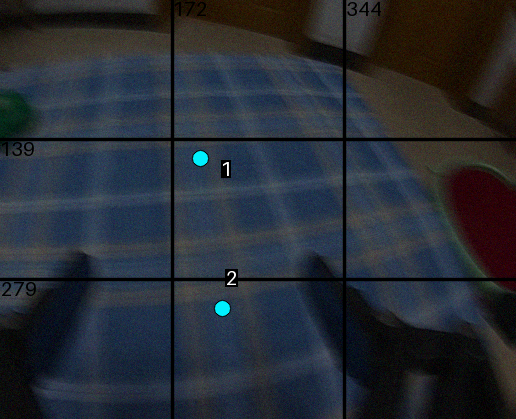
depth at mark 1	0.274 metres
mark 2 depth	0.199 metres
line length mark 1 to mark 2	0.141 metres
